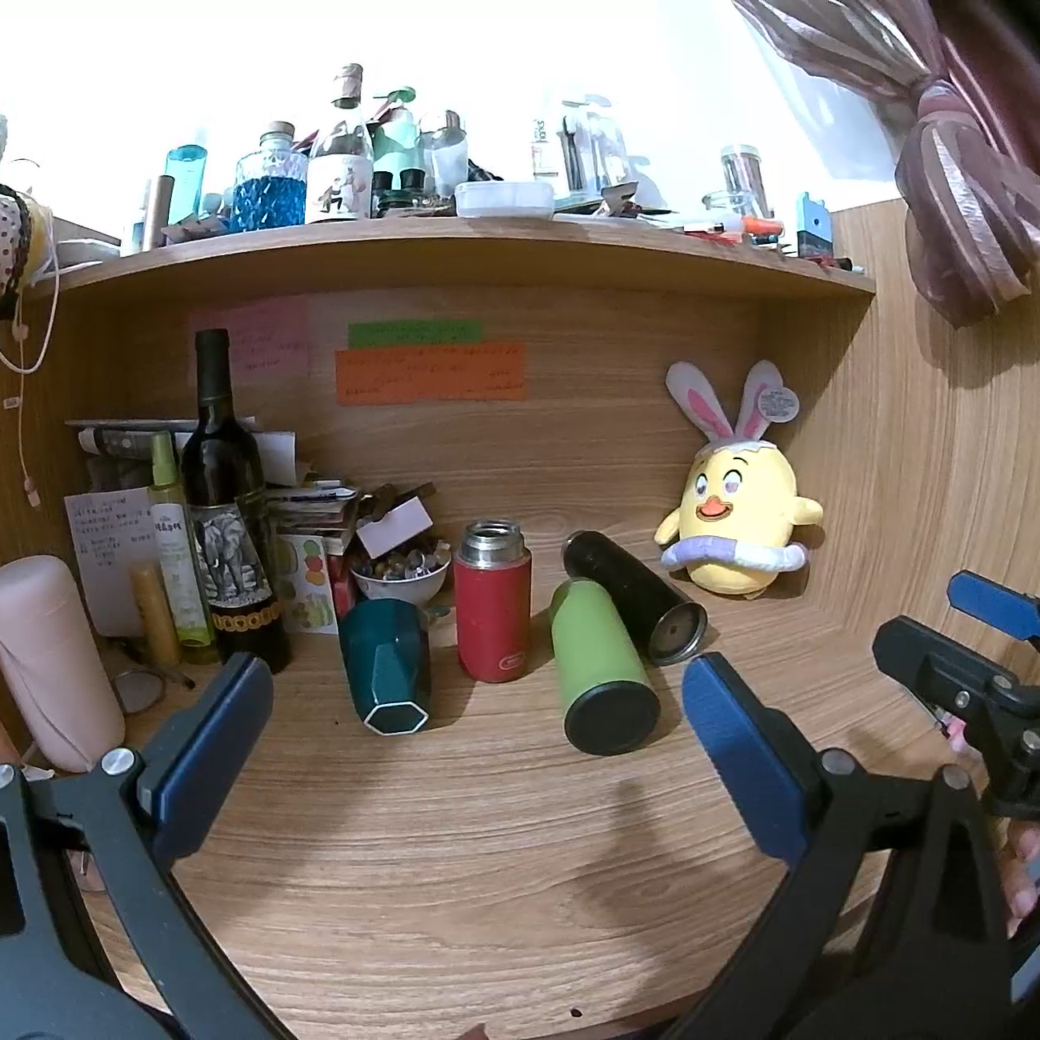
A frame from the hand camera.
The real-world width of the red flask is close to 6.0 cm.
The estimated width of the teal cup is 6.4 cm.
Of the teal cup and the table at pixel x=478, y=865, the camera is closer to the table.
